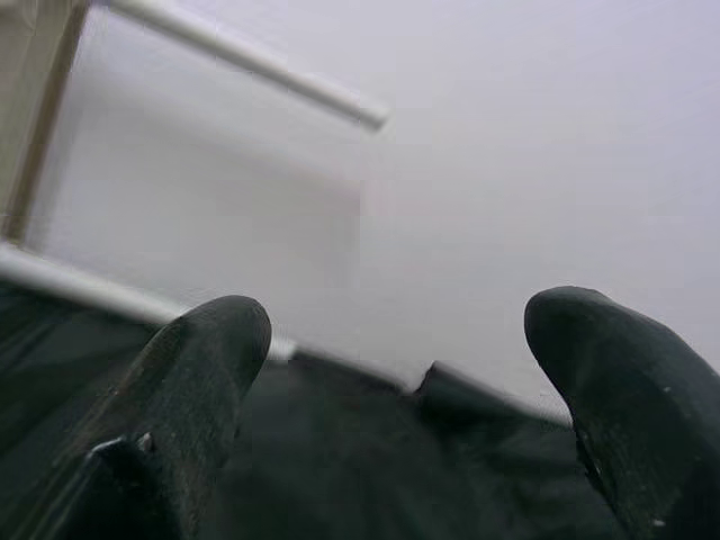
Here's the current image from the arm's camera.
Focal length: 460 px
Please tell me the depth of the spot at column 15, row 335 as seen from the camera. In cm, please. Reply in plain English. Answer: Somewhere near 40.8 cm.
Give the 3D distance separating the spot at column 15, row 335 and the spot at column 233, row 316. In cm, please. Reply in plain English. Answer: They're about 43.5 cm apart.
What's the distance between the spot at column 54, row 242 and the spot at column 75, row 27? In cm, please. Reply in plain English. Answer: It's about 27.8 cm.
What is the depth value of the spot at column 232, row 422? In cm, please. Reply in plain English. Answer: That's 8.3 cm.
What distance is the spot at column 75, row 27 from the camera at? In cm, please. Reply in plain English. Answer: 54.5 cm or so.
